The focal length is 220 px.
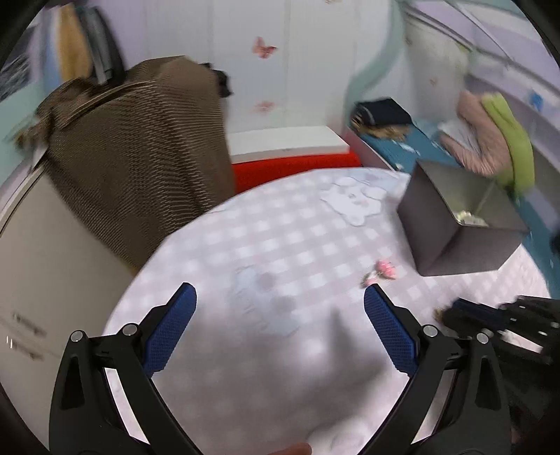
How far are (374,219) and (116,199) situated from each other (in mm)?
639

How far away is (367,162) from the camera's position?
1.058 m

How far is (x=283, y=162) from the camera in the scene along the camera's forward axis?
3.239 feet

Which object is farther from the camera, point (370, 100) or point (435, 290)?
point (370, 100)

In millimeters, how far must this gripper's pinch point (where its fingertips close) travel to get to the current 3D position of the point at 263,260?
54

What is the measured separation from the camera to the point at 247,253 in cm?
18.7

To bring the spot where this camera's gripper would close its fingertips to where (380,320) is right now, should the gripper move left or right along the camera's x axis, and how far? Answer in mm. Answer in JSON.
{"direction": "right", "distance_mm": 49}

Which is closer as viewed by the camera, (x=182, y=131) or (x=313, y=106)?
(x=182, y=131)

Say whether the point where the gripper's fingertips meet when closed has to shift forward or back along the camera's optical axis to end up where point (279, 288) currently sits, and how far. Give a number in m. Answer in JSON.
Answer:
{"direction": "forward", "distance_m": 0.033}

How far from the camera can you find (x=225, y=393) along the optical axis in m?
0.106

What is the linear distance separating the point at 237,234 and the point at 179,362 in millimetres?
126

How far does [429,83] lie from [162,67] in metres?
1.644

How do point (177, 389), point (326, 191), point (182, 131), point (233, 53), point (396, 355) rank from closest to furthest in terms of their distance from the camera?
1. point (396, 355)
2. point (177, 389)
3. point (326, 191)
4. point (182, 131)
5. point (233, 53)

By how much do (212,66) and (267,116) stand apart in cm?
44.0

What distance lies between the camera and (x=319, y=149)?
1.013 metres

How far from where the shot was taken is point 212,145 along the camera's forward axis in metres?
0.663

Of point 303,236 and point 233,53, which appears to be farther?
point 233,53

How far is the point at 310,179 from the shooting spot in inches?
10.33

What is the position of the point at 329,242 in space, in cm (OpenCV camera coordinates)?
(4.5, 1.6, 19.4)

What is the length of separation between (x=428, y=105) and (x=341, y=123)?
76.5cm

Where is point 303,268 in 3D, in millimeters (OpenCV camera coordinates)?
(19, 36, 176)

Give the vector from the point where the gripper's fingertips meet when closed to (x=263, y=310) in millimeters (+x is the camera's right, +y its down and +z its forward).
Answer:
(-12, 29, 20)

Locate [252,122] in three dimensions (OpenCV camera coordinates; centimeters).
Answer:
(-16.0, -59.7, 114.6)

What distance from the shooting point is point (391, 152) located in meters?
0.916

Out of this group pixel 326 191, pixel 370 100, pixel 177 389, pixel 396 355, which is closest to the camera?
pixel 396 355

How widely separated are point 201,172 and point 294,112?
88.5 centimetres

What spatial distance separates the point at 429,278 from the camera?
6.33 inches
